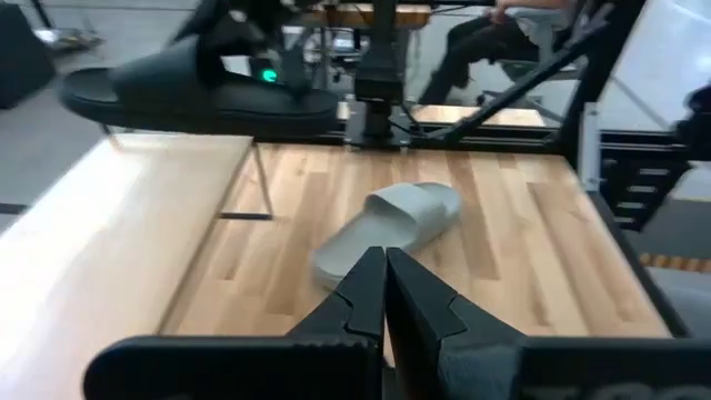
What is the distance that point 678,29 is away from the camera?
3789 mm

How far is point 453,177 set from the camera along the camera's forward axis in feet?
2.159

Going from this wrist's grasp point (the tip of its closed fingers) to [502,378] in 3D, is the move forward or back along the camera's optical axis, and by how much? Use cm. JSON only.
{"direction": "back", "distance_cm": 7.2}

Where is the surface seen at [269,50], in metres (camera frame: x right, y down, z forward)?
(-0.083, -0.143, 0.337)

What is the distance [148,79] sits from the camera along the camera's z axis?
28.2 centimetres

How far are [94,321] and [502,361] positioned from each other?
1.117 feet

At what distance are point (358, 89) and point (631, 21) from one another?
0.436 m

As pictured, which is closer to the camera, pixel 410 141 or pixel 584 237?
pixel 584 237

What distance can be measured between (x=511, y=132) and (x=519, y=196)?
0.182 meters

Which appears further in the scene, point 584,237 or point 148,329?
point 584,237

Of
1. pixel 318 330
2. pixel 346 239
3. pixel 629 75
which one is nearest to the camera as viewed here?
pixel 318 330

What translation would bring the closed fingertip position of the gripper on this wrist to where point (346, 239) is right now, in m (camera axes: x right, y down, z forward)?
(-0.026, 0.032, 0.396)

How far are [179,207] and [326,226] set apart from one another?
9.32 inches

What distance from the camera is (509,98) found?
64.4 centimetres

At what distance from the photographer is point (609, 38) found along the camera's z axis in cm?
56.2

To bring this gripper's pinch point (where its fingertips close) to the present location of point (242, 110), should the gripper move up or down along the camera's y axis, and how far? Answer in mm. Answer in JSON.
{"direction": "up", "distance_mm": 99}

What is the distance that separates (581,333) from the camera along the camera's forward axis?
43.0 centimetres

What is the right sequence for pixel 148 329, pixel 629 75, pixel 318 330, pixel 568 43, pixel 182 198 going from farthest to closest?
pixel 629 75, pixel 568 43, pixel 182 198, pixel 148 329, pixel 318 330

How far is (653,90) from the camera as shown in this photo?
2.779 meters

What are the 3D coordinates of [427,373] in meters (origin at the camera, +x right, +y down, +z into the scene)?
(0.012, 0.031, 0.064)

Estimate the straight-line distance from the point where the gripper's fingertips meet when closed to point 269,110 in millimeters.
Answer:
248

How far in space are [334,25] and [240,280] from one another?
4.542 ft

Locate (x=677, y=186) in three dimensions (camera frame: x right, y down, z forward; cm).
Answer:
(64.7, -3.4, 72.1)

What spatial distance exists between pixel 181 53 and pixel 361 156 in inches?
17.93

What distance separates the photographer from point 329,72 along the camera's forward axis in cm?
270.3

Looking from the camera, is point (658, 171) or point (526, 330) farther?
point (658, 171)

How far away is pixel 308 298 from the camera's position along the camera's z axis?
470 mm
